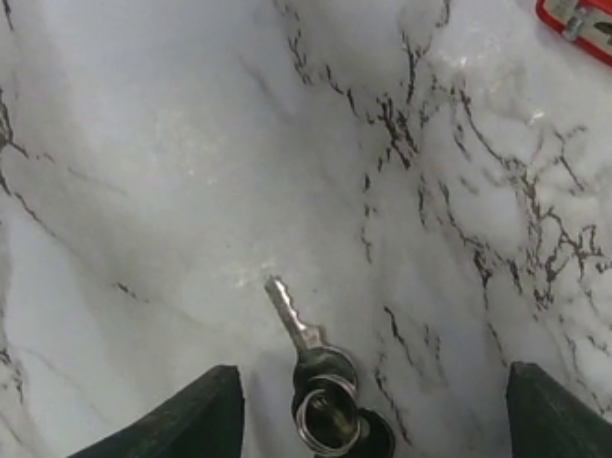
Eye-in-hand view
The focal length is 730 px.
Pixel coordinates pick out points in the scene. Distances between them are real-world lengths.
Next, the distance between the point at (58, 330) and the point at (460, 217). Roughly is fine. 95 mm
What's the z-distance of the point at (58, 330) from the camera? Roughly is fine. 174 mm
For the log: distance between the point at (559, 147) and the point at (594, 416)? Roughly is fine. 63 mm
camera-to-point at (479, 75) minus camera-to-point at (594, 416)? Roughly is fine. 49 mm
What's the camera's distance to the point at (559, 147)? Roughly is fine. 147 mm
What's the camera's distance to the point at (586, 342)? Roughly is fine. 143 mm
Distance of the point at (446, 78) from the lens? Roughly is fine. 154 mm
